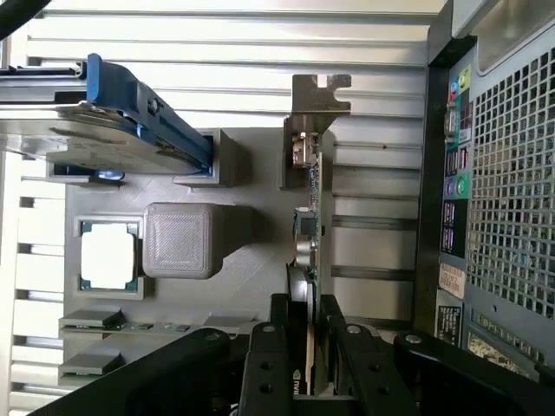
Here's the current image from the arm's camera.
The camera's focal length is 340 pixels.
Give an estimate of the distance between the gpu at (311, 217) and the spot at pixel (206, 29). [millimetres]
207 millimetres or so.

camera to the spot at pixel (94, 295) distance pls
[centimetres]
Its depth is about 26.5 centimetres.

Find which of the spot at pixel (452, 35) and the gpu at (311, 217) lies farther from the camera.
The spot at pixel (452, 35) lies farther out.

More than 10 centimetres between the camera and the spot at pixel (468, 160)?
yep

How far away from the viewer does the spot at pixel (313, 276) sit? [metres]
Approximately 0.151 metres.

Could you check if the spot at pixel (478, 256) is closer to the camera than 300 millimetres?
yep

